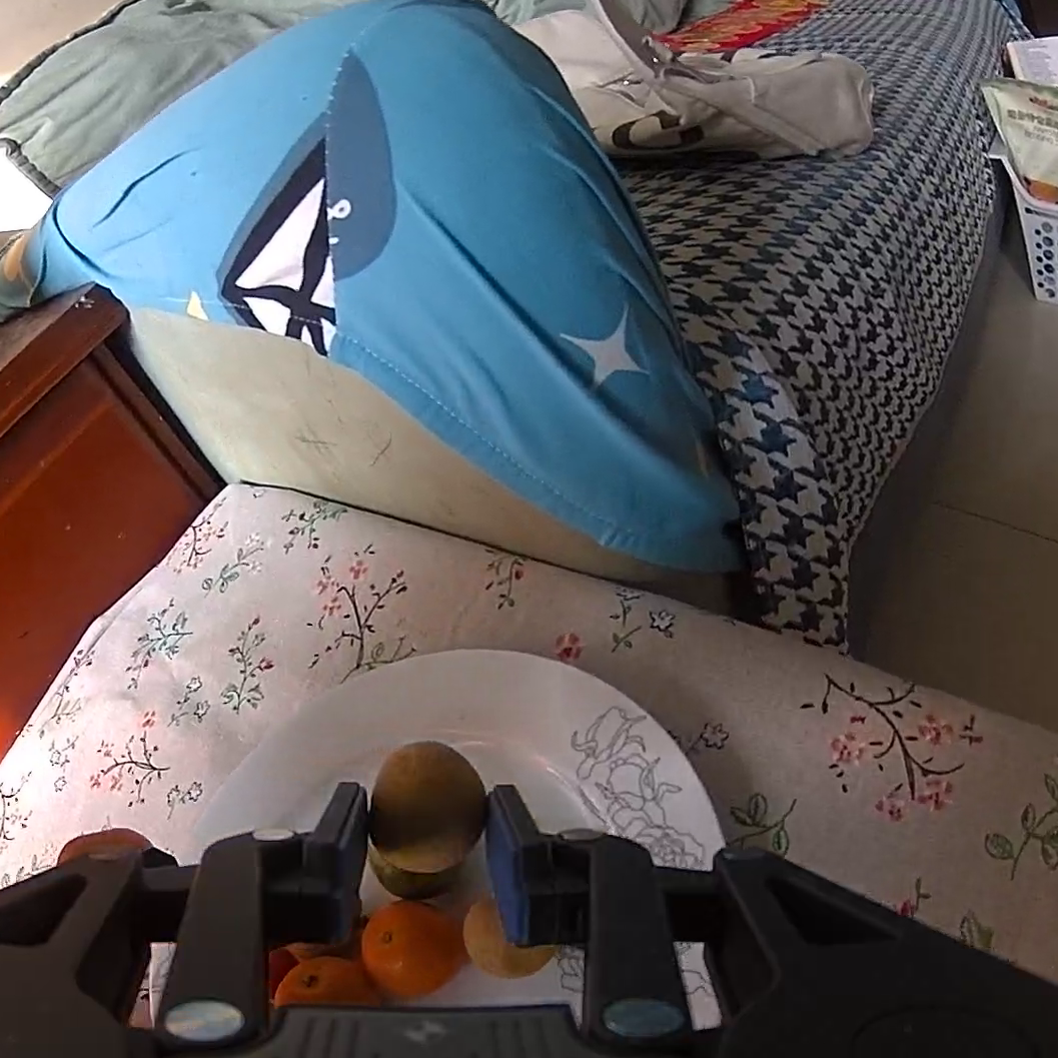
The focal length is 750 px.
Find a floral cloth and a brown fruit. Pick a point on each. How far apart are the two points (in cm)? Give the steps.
Floral cloth: pixel (1019, 841), depth: about 14.9 cm
Brown fruit: pixel (429, 801), depth: about 13.1 cm
Offset across the image: about 16.5 cm
Depth offset = 14.9 - 13.1 = 1.8 cm
Distance = sqrt(offset across the image^2 + depth offset^2) = sqrt(16.5^2 + 1.8^2) = 16.6 cm
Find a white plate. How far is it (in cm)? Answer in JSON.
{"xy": [535, 724], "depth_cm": 24.1}
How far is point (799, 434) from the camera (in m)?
0.283
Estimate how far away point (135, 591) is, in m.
0.446
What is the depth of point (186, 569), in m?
0.425
